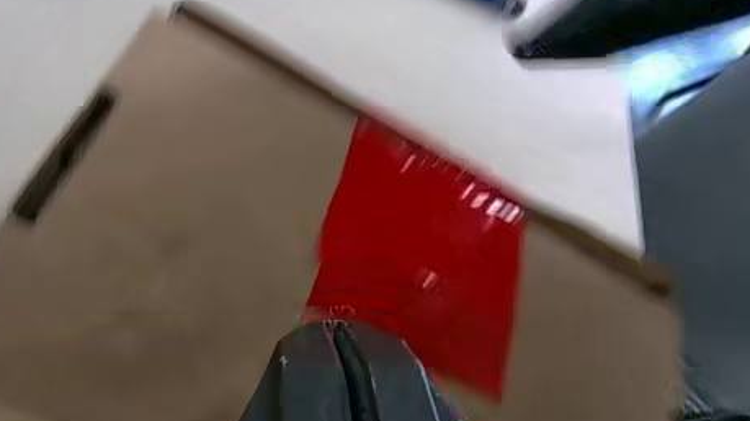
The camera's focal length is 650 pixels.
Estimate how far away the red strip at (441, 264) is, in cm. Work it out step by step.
Actual span ≈ 4.2 cm
Opposite edges: (330, 207), (514, 302)
Apparent span = √((514 − 330)² + (302 − 207)²) = 207 px
Depth = focal length × actual span ÷ apparent span = 650 × 4.2 ÷ 207 = 13.2 cm
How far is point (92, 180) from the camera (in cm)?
11.2
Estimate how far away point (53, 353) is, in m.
0.097
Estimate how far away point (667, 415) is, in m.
0.134
